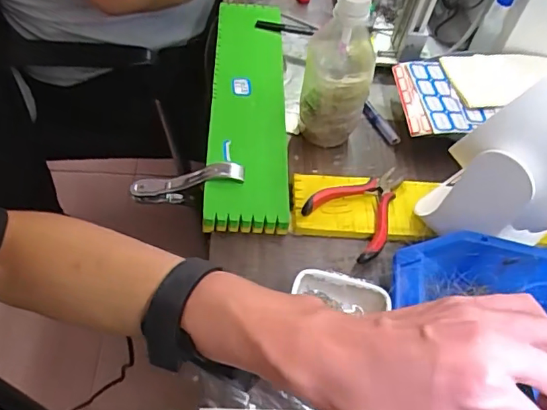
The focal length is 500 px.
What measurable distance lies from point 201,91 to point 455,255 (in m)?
0.409

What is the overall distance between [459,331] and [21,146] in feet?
2.563

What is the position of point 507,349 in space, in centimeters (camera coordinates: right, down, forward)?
(10.4, 6.4, 22.9)

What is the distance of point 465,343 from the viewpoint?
0.762ft

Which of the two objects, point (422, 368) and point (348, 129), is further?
point (348, 129)

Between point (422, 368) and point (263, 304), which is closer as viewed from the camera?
point (422, 368)

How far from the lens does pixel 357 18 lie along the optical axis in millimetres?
441

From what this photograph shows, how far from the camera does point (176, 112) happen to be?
0.726 m

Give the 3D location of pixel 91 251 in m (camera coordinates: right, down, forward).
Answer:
(-0.118, 0.030, 0.323)

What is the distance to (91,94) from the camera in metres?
0.774

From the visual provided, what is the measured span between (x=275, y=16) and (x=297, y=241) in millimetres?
333

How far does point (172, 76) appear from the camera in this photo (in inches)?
27.25

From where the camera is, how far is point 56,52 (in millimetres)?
699

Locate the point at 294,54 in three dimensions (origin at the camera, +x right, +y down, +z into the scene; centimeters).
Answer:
(2.9, -20.4, 68.1)

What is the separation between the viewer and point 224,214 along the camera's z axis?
1.506 feet

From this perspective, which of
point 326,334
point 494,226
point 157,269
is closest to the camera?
point 326,334

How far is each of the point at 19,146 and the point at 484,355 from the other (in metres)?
0.799

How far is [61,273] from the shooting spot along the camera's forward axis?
319 mm

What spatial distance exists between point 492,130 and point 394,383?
0.704ft

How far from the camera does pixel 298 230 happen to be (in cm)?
47.9

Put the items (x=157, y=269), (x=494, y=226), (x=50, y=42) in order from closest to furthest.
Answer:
(x=157, y=269) → (x=494, y=226) → (x=50, y=42)

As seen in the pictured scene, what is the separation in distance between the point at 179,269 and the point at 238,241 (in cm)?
16.9

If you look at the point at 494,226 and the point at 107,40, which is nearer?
the point at 494,226
